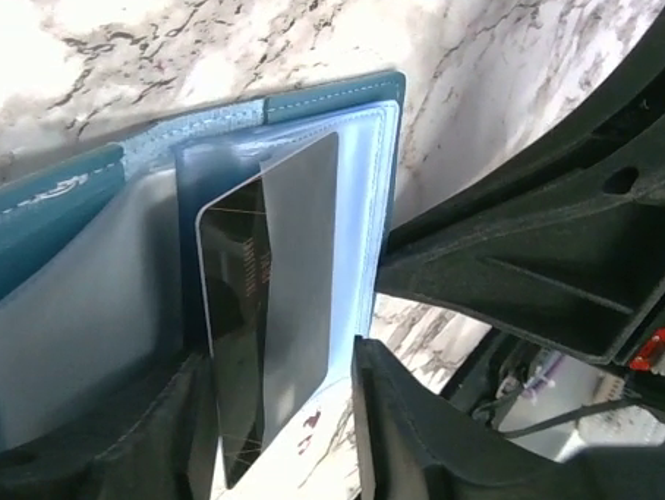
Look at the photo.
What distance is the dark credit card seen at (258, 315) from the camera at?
About 142 mm.

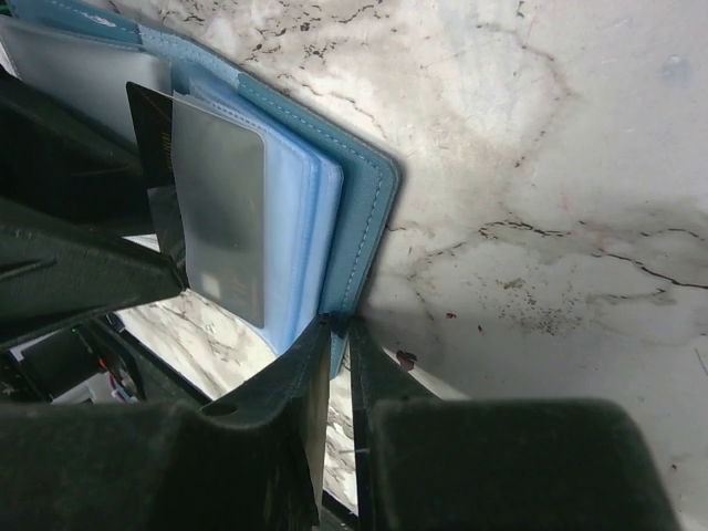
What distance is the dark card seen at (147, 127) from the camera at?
About 141 mm.

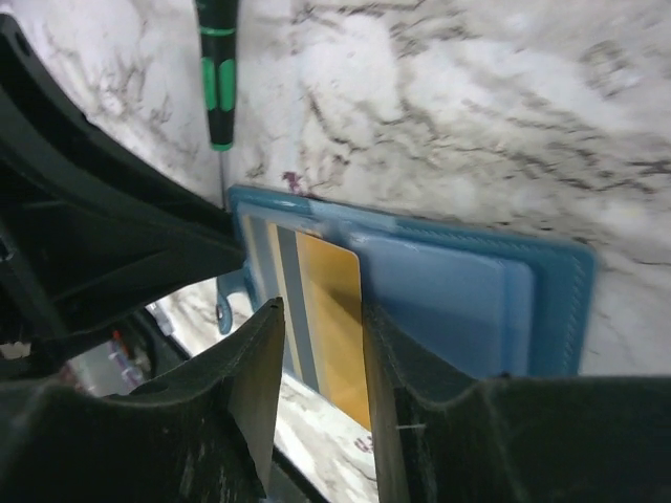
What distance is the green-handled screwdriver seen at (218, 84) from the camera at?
About 167 mm.

